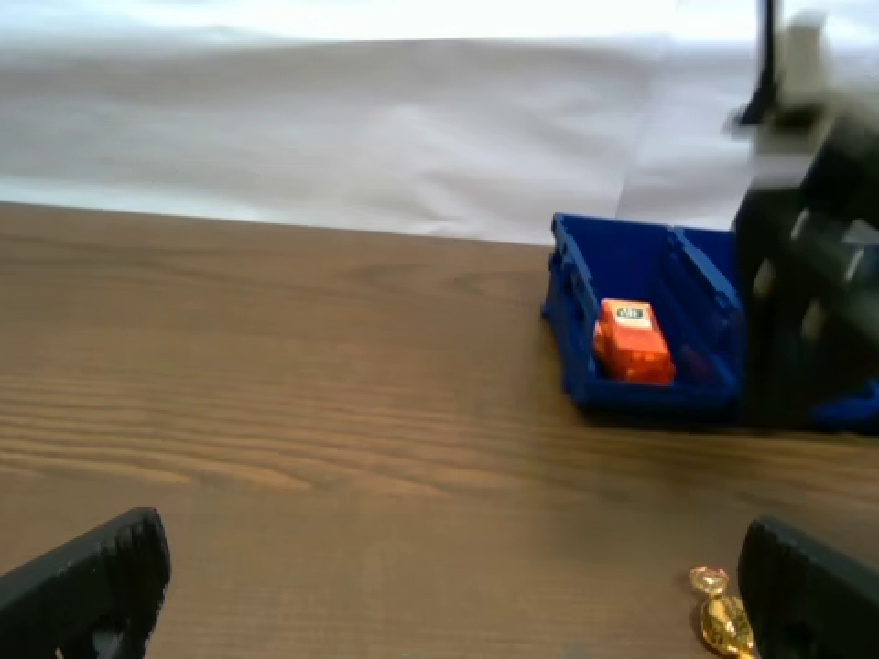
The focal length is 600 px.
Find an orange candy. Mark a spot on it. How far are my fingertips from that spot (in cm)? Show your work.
Where the fingertips would meet: pixel (442, 550), depth ≈ 9.6 cm
Orange candy: pixel (632, 343), depth ≈ 39.1 cm
Forward = object depth - fingertip depth = 39.1 - 9.6 = 29.5 cm
Right of the fingertips ≈ 12.6 cm
Down from the fingertips ≈ -2.8 cm
Distance = sqrt(forward^2 + right^2 + down^2) = sqrt(29.5^2 + 12.6^2 + (-2.8)^2) = 32.2 cm
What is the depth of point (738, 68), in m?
0.53
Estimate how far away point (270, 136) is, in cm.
57.1
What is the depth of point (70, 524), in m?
0.29
